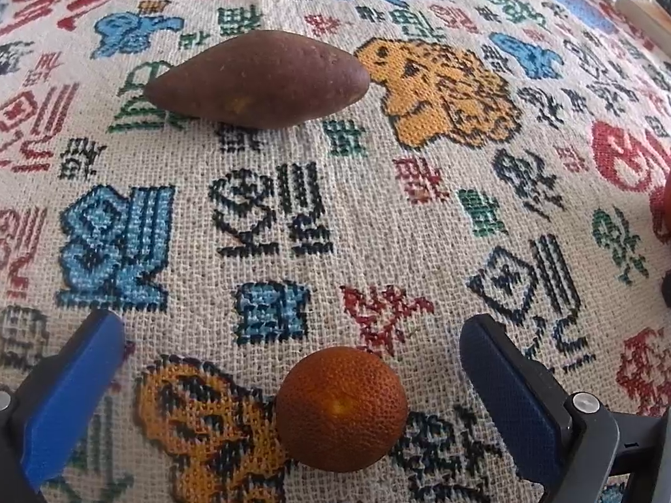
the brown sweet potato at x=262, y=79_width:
3.8 centimetres
